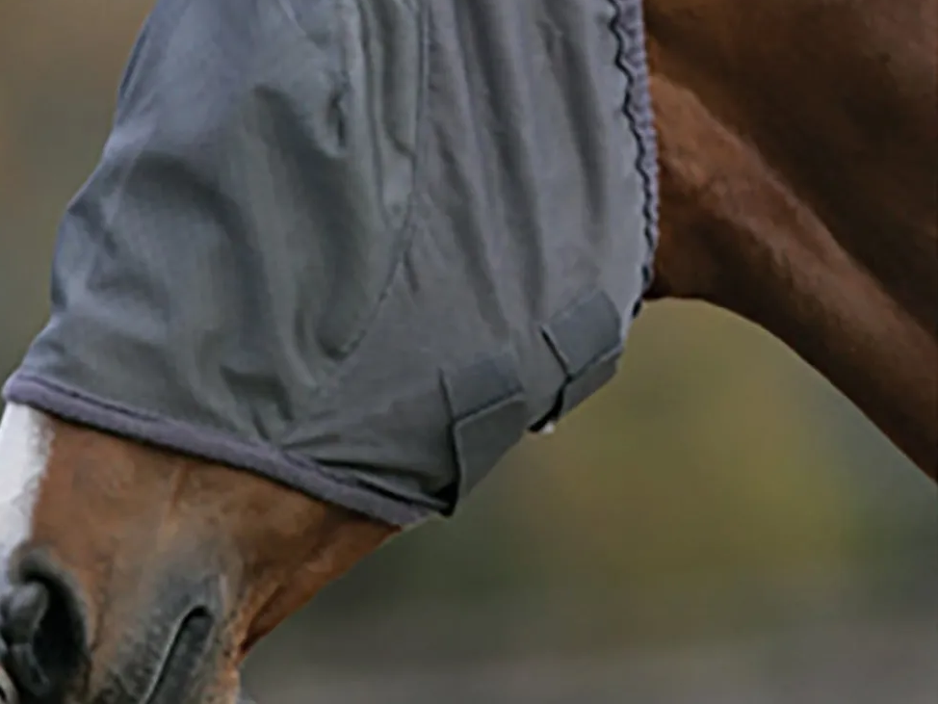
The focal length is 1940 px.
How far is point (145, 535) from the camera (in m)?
1.112
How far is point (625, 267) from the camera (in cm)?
120.7
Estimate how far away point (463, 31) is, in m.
1.161
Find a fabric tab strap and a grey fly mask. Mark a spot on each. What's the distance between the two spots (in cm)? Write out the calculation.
Fabric tab strap: at (482, 417), depth ≈ 116.1 cm
Grey fly mask: at (374, 161), depth ≈ 112.5 cm
Offset in the image plane ≈ 16.5 cm
Depth offset = 116.1 - 112.5 = 3.6 cm
Straight-line distance = √(offset in the image plane² + depth offset²) = √(16.5² + 3.6²) = 16.9 cm
